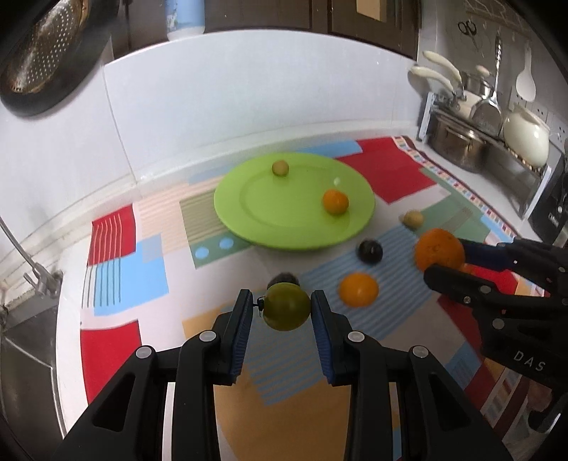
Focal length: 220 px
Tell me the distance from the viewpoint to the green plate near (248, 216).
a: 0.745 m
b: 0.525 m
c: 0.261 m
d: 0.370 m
c
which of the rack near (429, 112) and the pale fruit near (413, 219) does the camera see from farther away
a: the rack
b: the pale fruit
a
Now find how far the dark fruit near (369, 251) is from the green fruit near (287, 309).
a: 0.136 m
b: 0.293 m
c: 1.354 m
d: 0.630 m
a
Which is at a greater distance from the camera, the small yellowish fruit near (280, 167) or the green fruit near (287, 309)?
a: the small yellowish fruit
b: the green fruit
a
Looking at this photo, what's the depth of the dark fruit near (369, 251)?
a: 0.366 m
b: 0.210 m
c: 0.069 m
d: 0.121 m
b
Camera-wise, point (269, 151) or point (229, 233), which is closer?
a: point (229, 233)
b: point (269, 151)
a
